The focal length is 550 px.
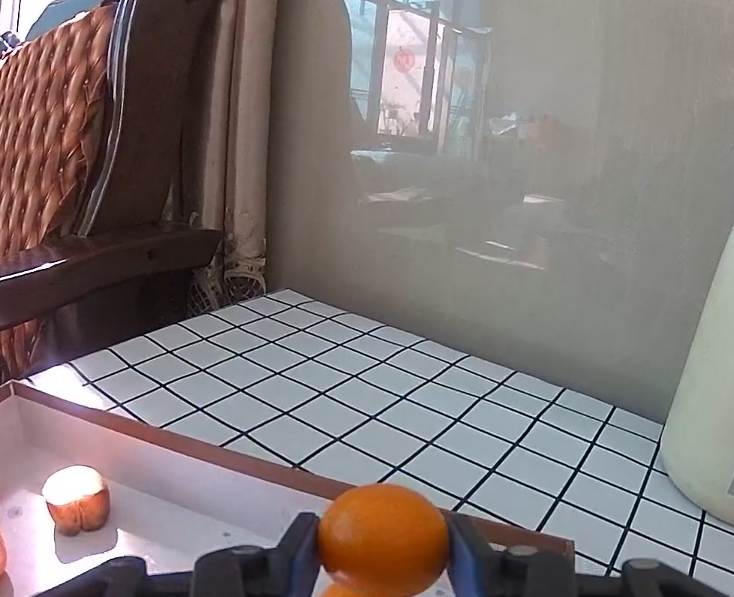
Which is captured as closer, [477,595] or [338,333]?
[477,595]

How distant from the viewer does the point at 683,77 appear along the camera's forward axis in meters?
0.382

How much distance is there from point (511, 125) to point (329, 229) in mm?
241

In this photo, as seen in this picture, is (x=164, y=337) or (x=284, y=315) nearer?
(x=164, y=337)

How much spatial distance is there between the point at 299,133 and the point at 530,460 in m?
0.452

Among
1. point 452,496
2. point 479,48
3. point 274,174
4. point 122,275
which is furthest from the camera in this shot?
point 274,174

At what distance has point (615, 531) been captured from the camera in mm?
287

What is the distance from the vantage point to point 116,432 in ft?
0.909

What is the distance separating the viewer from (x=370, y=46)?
1.820 feet

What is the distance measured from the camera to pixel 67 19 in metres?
0.690

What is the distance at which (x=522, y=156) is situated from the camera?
48.4cm

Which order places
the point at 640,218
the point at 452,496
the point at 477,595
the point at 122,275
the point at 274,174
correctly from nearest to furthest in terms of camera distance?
the point at 477,595
the point at 452,496
the point at 640,218
the point at 122,275
the point at 274,174

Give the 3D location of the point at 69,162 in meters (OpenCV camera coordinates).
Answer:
(-0.330, -0.164, 0.555)

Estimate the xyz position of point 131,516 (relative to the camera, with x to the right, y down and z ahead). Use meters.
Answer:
(-0.127, 0.111, 0.263)

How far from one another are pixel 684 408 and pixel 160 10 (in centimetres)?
62.3

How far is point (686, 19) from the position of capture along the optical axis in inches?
14.49

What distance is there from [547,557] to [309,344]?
0.425m

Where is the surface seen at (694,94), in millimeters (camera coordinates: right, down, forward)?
(260, -178, 379)

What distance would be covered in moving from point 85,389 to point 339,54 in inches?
16.81

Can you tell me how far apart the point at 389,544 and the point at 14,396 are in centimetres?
29.0

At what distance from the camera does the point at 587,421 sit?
1.340 feet

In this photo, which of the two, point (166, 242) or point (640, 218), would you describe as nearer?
point (640, 218)

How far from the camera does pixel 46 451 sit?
0.984 ft
